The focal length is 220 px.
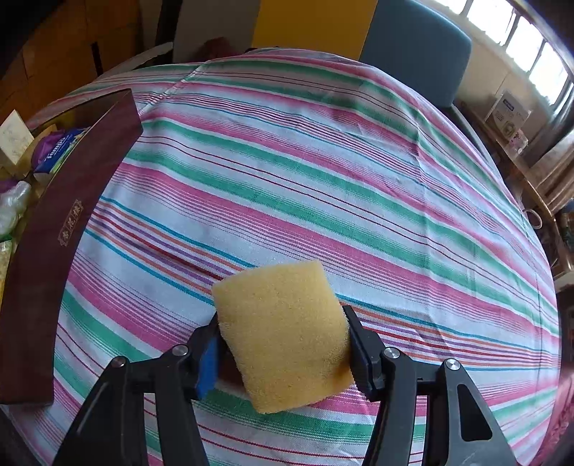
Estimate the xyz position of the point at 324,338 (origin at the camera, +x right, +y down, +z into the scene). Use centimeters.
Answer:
(1.7, 3.8, 8.9)

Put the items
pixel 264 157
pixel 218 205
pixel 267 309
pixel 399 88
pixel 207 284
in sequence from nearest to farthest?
pixel 267 309 < pixel 207 284 < pixel 218 205 < pixel 264 157 < pixel 399 88

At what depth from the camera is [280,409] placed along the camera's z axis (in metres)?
0.076

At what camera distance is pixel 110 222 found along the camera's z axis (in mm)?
123

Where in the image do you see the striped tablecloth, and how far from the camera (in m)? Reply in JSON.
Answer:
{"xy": [323, 161], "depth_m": 0.186}

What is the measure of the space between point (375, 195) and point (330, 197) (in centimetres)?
4.6

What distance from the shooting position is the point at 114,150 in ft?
0.411

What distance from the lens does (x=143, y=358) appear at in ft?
0.314

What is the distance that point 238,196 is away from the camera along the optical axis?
15.4 cm

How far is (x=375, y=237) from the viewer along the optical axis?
15.9 centimetres

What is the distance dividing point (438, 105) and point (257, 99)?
72.4 centimetres

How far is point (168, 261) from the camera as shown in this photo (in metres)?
0.124

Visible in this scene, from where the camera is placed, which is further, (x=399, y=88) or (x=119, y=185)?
(x=399, y=88)

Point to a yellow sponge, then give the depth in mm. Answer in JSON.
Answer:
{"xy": [283, 333], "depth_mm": 88}

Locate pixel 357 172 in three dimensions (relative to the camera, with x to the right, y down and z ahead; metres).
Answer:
(0.066, -0.072, 0.187)

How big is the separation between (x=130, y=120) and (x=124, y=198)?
7.5 cm

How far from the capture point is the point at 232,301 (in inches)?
3.70

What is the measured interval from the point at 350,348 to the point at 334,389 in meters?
0.020

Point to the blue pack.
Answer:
(59, 147)

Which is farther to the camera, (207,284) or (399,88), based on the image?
(399,88)

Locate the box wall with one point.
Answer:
[61, 221]
